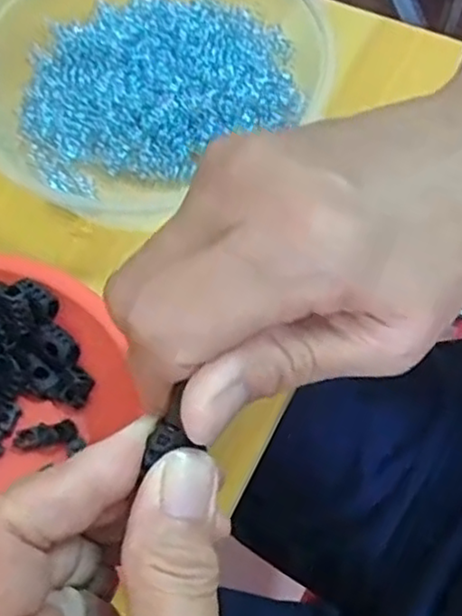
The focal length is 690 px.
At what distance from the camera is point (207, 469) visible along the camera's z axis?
0.170 m

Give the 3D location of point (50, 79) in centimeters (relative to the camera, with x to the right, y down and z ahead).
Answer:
(-10.0, -12.6, 40.0)

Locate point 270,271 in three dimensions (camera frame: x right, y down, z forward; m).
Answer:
(0.009, -0.008, 0.156)

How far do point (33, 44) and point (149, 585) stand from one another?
0.341 m

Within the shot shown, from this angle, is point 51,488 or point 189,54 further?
point 189,54

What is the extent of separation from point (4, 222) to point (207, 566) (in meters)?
0.261

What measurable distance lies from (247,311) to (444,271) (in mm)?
53

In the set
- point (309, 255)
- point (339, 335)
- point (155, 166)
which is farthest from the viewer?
point (155, 166)

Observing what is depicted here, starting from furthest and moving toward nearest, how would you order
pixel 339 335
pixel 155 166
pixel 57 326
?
1. pixel 155 166
2. pixel 57 326
3. pixel 339 335

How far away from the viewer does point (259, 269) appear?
156mm

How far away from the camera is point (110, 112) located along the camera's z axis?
38.3 centimetres

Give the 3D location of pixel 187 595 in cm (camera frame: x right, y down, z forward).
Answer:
(-1.0, 6.6, 15.3)

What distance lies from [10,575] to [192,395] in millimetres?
56

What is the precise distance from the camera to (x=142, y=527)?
161mm

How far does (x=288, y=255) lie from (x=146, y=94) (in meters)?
0.254

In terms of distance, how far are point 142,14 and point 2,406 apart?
23.3 cm

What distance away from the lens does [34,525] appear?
15.4cm

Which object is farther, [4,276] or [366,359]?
[4,276]

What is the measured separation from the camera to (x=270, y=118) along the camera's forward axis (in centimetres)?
37.5

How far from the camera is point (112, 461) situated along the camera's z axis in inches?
6.58

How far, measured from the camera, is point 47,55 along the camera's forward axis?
0.405m

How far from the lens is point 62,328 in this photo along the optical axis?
32.0 centimetres
